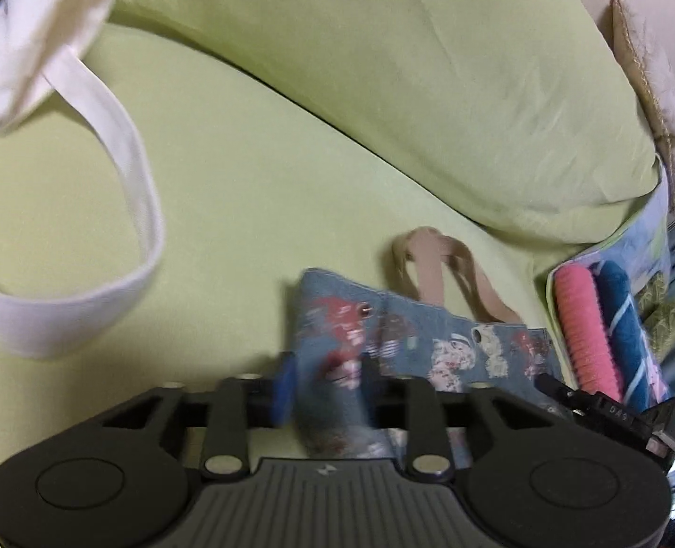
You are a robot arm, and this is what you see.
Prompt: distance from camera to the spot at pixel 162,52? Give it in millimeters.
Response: 252 mm

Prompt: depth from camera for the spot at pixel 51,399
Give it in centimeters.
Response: 8.4 cm

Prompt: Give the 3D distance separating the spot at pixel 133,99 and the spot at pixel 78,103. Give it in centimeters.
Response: 4.6 cm

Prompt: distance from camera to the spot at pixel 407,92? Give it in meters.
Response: 0.387 m

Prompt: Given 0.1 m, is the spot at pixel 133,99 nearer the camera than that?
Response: no

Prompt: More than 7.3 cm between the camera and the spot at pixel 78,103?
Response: yes

